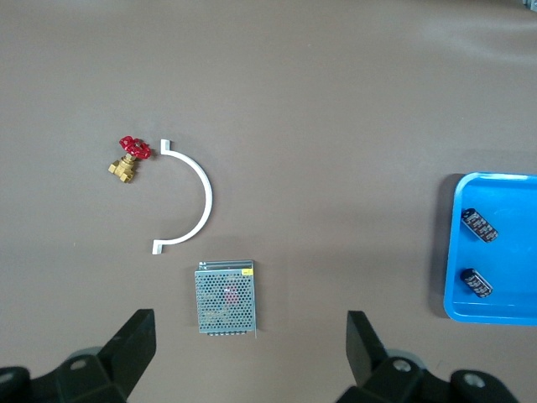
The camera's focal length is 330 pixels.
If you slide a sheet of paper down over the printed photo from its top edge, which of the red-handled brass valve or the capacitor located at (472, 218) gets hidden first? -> the red-handled brass valve
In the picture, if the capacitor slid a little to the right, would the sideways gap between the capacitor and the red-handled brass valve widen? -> yes
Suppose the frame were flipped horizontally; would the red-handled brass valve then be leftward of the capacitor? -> no
